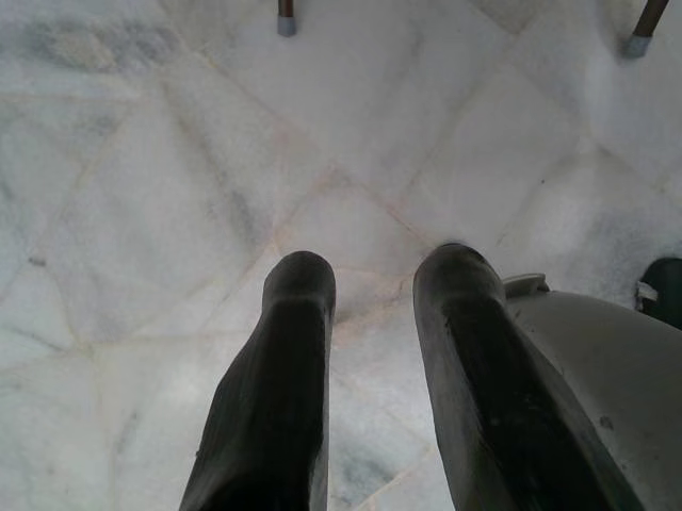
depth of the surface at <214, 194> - 64.5 cm.
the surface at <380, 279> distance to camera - 62.0 cm.
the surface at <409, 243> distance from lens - 60.9 cm.
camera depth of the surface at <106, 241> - 67.6 cm.
